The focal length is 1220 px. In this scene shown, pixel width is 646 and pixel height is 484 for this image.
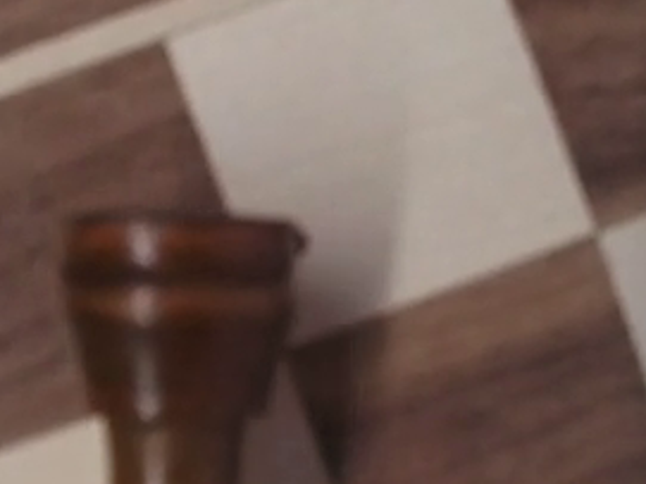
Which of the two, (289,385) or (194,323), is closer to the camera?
(194,323)

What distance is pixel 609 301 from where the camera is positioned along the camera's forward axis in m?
0.11

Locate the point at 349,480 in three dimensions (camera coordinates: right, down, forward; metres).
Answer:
(0.002, 0.021, 0.107)

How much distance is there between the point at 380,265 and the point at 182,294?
3.3cm

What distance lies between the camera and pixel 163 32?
10.6cm

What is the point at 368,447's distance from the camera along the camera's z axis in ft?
0.35

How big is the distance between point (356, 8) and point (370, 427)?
3.7 centimetres

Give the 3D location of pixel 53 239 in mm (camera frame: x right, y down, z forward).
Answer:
(-23, 0, 104)

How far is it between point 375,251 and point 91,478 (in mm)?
32

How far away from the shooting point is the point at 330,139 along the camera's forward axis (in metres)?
0.11

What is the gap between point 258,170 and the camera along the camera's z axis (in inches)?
4.21

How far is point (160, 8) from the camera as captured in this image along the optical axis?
10.6 cm

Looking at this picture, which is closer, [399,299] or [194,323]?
[194,323]

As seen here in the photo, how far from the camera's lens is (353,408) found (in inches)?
4.22

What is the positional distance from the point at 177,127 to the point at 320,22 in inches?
0.63

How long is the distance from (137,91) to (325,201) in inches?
0.76

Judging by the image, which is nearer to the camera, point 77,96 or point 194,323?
point 194,323

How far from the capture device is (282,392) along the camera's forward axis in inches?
4.19

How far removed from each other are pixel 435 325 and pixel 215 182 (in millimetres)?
23

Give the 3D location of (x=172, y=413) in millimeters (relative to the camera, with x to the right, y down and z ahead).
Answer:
(-10, 11, 80)

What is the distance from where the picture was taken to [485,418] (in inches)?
4.28
